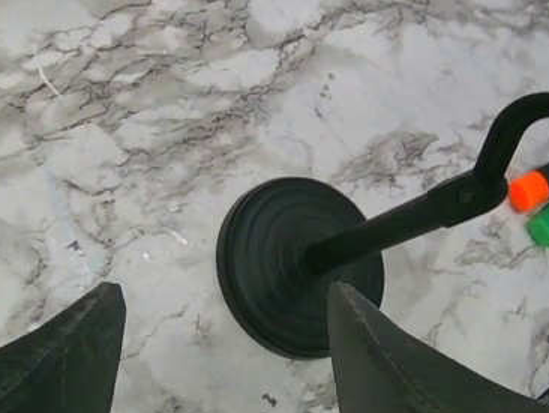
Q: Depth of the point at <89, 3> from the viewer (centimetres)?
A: Its depth is about 35.2 centimetres.
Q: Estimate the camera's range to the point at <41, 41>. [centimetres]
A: Its depth is about 32.9 centimetres.
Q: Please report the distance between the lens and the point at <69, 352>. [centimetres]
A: The point at <69, 352> sits about 10.2 centimetres away.
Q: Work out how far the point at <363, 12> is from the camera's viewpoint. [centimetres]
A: Somewhere near 47.0 centimetres.
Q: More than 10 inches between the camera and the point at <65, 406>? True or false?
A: False
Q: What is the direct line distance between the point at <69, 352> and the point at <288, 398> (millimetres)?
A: Around 251 millimetres.
